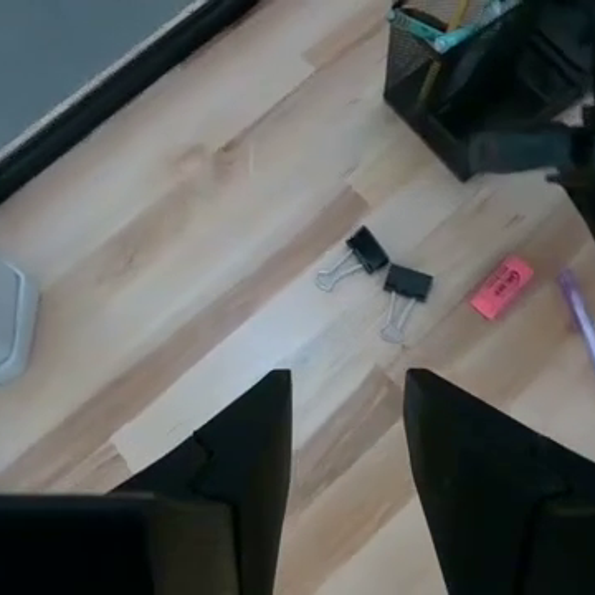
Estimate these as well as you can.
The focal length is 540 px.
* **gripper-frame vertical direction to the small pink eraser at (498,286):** down
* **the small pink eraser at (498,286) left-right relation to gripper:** right
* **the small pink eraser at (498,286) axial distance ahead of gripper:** 28.6 centimeters
